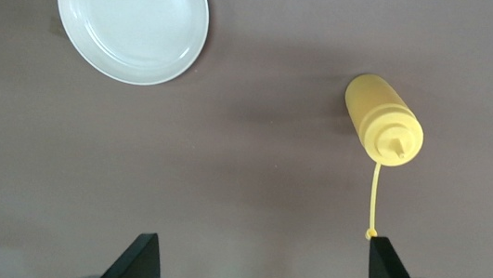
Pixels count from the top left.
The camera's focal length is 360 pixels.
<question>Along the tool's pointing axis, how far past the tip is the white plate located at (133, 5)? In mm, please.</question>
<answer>Roughly 345 mm ahead of the tips.</answer>
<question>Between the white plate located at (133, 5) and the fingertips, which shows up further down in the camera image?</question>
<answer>The fingertips are further down in the camera image.</answer>
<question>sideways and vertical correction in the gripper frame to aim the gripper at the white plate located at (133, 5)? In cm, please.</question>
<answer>It's 20.0 cm to the left and 16.9 cm up in the gripper's frame.</answer>
